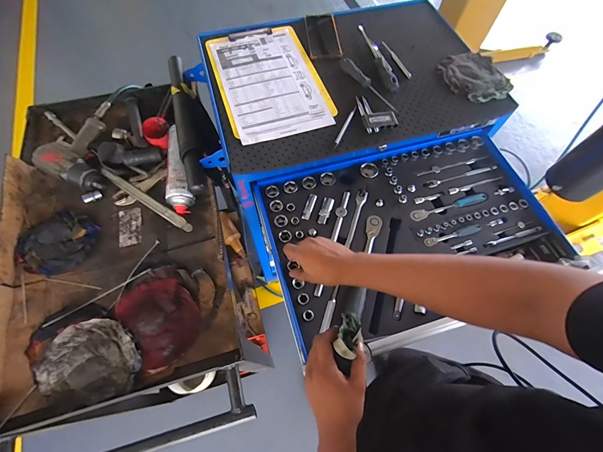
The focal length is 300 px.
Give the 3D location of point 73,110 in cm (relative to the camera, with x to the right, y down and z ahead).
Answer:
(-65.7, -33.3, 85.3)

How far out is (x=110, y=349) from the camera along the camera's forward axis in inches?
22.31

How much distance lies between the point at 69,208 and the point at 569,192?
159.4 centimetres

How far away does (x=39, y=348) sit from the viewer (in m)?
0.57

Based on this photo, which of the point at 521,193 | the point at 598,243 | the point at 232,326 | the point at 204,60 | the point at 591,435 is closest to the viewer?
the point at 591,435

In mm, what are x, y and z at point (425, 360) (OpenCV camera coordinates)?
(214, 232, 509)

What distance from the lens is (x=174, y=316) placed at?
0.60 m

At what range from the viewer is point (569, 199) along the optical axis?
112.9cm

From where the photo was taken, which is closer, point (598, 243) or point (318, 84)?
point (318, 84)

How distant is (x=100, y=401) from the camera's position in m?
0.53

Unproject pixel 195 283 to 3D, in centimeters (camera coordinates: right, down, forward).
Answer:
(-23.1, 12.6, 64.3)

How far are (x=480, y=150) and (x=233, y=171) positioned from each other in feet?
1.99

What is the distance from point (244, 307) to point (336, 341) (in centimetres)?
96.5

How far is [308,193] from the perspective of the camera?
0.67 m

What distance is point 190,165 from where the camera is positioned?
2.122 ft

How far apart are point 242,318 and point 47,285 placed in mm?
788

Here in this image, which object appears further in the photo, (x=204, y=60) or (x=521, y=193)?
(x=204, y=60)

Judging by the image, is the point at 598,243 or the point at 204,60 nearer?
the point at 204,60

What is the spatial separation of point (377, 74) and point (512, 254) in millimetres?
504

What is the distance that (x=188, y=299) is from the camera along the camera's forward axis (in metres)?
0.62

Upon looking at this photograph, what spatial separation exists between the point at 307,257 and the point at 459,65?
24.97 inches

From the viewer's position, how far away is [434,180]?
0.69m

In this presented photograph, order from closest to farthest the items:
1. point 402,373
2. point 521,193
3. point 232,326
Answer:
point 402,373 < point 232,326 < point 521,193
